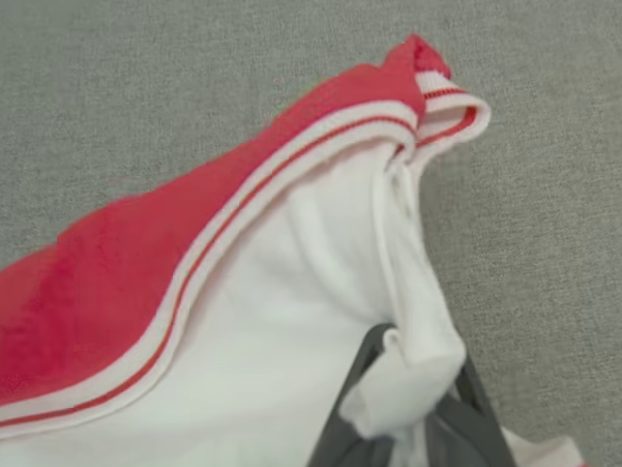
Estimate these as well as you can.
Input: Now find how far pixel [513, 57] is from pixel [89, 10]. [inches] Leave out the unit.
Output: 8.3
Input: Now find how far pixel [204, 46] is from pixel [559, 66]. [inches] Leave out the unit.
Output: 6.4
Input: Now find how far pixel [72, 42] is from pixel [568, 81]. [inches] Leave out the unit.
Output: 9.2
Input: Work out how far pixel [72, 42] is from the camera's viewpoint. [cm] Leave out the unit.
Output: 27.6
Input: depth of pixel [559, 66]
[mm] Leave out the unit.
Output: 221
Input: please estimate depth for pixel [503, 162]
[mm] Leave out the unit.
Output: 202
